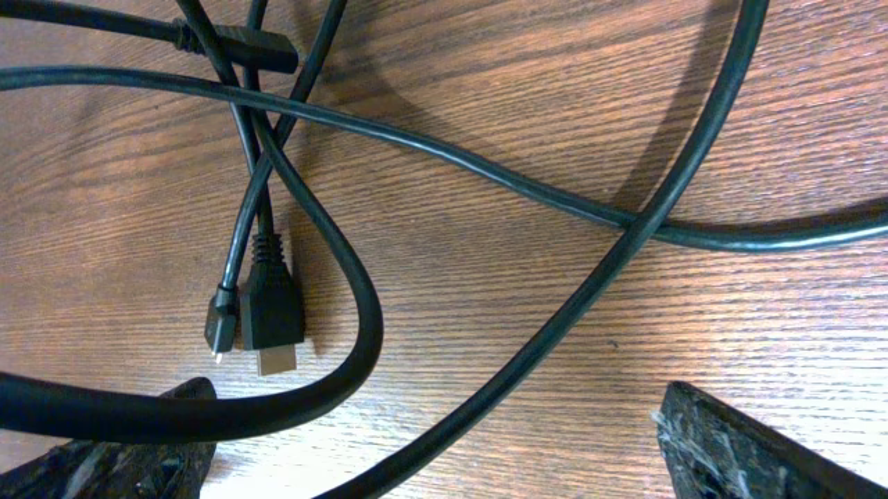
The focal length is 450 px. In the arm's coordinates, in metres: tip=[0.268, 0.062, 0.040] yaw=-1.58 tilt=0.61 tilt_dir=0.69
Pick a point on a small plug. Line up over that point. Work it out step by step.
Small plug: pixel (219, 326)
Going straight down, the gripper lands at: (507, 362)
Gap right in the picture ≈ -0.114 m
Gap up in the picture ≈ 0.005 m
Picture right, in the arm's axes = (cos(yaw), sin(yaw)) = (cos(-1.58), sin(-1.58)) = (-0.009, -1.000)
Picture up, in the arm's axes = (-sin(yaw), cos(yaw)) = (1.000, -0.009)
Move = gap right × picture right + gap up × picture up = -0.114 × (-0.009, -1.000) + 0.005 × (1.000, -0.009) = (0.006, 0.114) m
New position = tip + move = (0.268, 0.062) + (0.006, 0.114) = (0.274, 0.176) m
Length of the move = √(0.006² + 0.114²) = 0.114 m
Already lined up (within 0.02 m)? 0.114 ≥ 0.02, so no
